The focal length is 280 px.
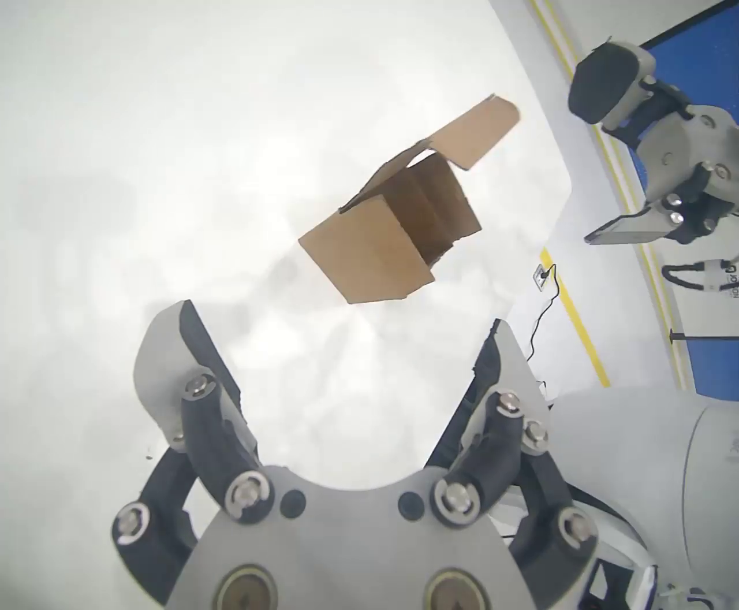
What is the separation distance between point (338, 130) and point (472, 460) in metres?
0.311

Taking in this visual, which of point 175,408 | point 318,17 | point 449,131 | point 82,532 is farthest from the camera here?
point 318,17

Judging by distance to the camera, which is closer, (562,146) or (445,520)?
(445,520)

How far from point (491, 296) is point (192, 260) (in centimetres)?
38.3

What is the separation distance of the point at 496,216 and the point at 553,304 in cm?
157.6

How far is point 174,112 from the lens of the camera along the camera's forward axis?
203 millimetres

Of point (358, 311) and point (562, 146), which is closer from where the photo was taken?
point (358, 311)

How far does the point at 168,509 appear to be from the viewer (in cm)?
6.9

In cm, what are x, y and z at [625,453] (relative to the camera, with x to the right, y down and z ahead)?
(33.1, 17.4, 30.8)

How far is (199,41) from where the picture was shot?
21.2cm

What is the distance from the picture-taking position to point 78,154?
0.173m

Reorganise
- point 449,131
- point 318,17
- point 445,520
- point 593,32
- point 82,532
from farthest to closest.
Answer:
1. point 593,32
2. point 318,17
3. point 82,532
4. point 449,131
5. point 445,520

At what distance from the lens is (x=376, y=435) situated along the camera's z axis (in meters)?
0.293

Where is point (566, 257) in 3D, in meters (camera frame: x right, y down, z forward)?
(1.402, -0.345, 1.759)

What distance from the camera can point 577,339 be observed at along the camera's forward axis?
1.782 m

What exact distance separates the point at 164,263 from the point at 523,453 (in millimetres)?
237

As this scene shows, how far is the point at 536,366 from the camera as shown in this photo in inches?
59.35

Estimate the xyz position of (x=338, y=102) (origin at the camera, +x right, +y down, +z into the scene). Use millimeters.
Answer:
(-15, -216, 281)

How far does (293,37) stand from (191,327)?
0.318m

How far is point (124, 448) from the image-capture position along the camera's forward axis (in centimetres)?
18.2

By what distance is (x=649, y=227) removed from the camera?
0.504 feet

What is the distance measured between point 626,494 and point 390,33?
0.615 meters

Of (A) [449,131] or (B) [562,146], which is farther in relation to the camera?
(B) [562,146]
